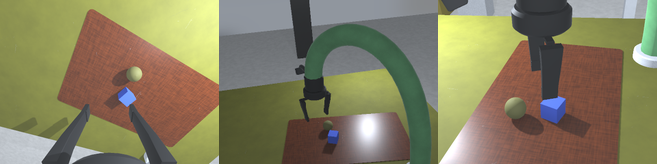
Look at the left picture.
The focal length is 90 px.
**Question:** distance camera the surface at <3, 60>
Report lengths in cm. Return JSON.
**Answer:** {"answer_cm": 24.4}

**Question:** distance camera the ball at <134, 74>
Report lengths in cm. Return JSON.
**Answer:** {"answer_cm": 20.9}

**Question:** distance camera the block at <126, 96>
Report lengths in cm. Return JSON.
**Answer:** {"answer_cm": 23.5}

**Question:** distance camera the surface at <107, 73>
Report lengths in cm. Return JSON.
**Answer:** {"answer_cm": 24.9}

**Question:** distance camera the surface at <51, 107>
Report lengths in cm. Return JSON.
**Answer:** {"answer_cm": 29.3}

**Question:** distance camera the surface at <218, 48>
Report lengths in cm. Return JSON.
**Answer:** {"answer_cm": 22.4}

